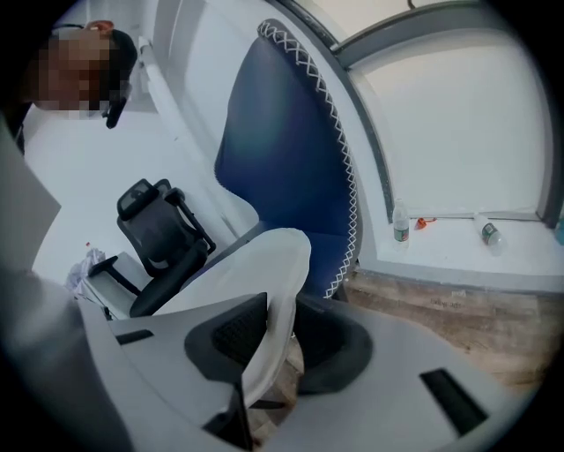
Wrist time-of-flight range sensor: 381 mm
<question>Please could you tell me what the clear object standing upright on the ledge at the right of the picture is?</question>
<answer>A plastic bottle</answer>
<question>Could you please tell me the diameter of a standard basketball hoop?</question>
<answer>18 inches (about 46 cm)</answer>
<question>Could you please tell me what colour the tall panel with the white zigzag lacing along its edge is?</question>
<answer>The tall laced panel is dark blue.</answer>
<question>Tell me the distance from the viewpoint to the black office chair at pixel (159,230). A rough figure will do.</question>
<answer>713 mm</answer>
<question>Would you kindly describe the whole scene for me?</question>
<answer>This is a fisheye view of a bright indoor space with white surfaces, a tall panel edged with zigzag lacing, and an office chair on the left. A person with a blurred-out face is at the upper left, and some bottles rest on a ledge by a window-like frame on the right. Parts of the gripper fill the bottom of the picture, with some wood-look flooring beyond.</answer>
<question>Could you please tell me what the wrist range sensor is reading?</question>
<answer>381 mm</answer>
